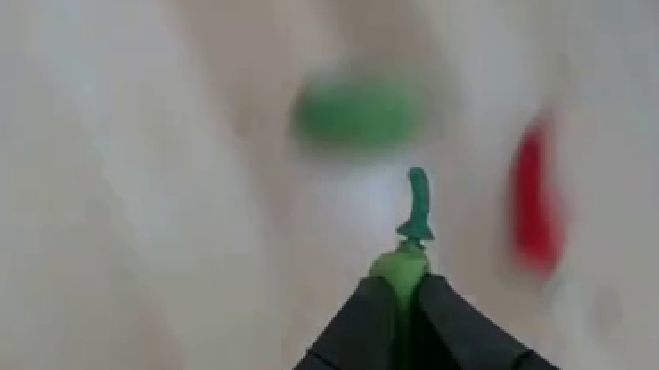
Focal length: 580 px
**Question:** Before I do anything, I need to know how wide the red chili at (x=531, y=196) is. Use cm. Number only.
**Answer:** 1.8

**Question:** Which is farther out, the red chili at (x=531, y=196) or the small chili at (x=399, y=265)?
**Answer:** red chili

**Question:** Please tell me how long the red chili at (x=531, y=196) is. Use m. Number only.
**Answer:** 0.052

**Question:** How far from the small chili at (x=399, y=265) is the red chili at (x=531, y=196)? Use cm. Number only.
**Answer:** 10.8

